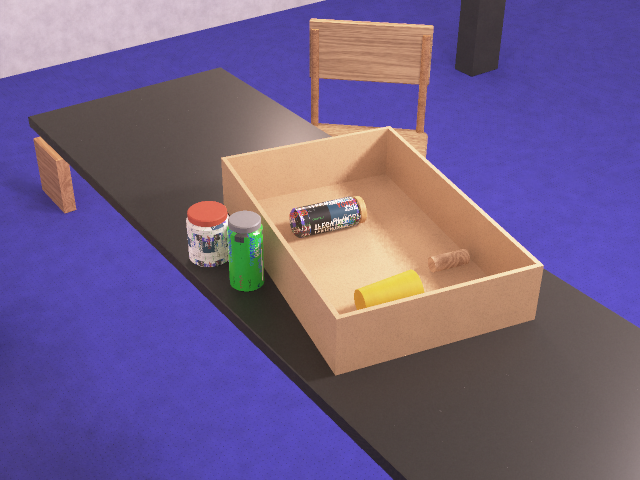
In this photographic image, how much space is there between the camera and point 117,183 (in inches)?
82.47

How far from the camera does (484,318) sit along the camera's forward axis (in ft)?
5.350

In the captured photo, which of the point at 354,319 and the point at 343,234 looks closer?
the point at 354,319

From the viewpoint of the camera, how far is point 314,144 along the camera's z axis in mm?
2015

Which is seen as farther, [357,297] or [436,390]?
[357,297]

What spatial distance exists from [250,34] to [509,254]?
3937 mm

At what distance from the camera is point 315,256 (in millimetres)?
1848

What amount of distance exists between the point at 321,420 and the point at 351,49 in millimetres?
1271

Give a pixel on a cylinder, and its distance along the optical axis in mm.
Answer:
(448, 260), 1795 mm

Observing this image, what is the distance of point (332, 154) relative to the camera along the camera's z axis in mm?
2048

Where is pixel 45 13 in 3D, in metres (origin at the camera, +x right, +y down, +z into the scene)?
(-1.430, -1.180, 4.795)

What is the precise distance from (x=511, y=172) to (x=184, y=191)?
224.8 centimetres

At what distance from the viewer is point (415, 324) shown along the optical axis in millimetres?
1568

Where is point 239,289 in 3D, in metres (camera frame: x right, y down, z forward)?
(-0.152, 0.094, 1.743)

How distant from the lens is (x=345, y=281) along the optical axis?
1777 millimetres

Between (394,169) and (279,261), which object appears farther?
(394,169)

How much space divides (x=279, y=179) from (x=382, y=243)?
0.959 ft

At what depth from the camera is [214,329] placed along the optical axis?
3.072 m
